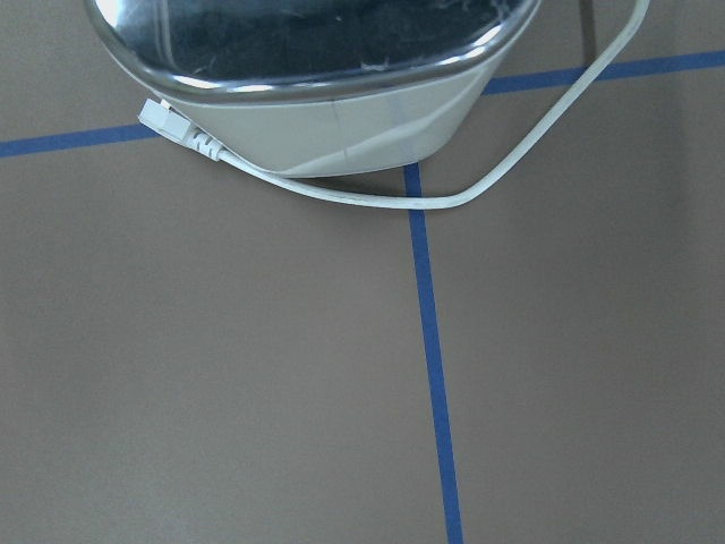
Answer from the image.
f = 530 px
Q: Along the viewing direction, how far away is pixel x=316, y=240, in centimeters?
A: Somewhere near 35.3 cm.
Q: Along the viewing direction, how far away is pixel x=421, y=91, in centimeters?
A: Somewhere near 17.8 cm.
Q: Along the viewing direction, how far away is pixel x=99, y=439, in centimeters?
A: Somewhere near 36.1 cm.
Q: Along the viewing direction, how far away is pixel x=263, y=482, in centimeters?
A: Somewhere near 35.8 cm.
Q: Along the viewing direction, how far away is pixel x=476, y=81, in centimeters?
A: Somewhere near 19.2 cm.
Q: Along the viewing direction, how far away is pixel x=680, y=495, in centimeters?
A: Somewhere near 35.0 cm.
